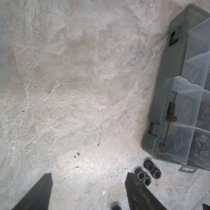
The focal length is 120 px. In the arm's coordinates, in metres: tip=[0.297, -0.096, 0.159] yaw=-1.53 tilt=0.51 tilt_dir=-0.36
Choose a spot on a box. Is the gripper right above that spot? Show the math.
Box: at (163, 87)
Where the gripper would land: (72, 137)
Offset right in the picture ≈ 0.191 m
Offset up in the picture ≈ 0.100 m
Picture right, in the arm's axes = (cos(yaw), sin(yaw)) = (cos(-1.53), sin(-1.53)) = (0.041, -0.999)
Picture up, in the arm's axes = (-sin(yaw), cos(yaw)) = (0.999, 0.041)
Move = offset right × picture right + offset up × picture up = 0.191 × (0.041, -0.999) + 0.100 × (0.999, 0.041) = (0.108, -0.187) m
Target = tip + move = (0.297, -0.096) + (0.108, -0.187) = (0.405, -0.283) m
Distance to move = √(0.108² + (-0.187)²) = 0.216 m
Lined up (within 0.02 m)? 0.216 ≥ 0.02, so no
